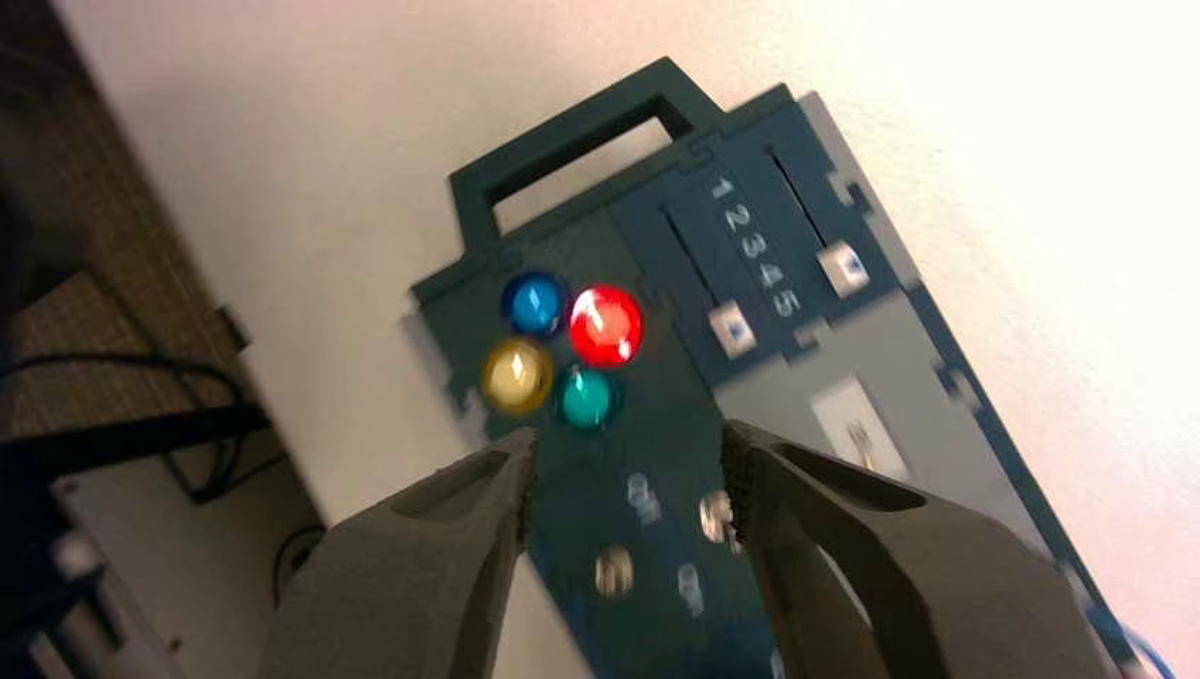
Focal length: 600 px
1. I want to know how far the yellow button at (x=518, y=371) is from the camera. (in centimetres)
26.6 cm
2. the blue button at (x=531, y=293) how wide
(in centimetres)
2.6 cm
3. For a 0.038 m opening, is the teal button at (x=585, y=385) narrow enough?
Yes
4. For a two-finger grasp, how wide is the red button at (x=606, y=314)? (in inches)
1.3 in
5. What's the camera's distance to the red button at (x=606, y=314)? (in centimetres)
26.6 cm
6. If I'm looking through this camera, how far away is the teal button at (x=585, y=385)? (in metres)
0.264 m
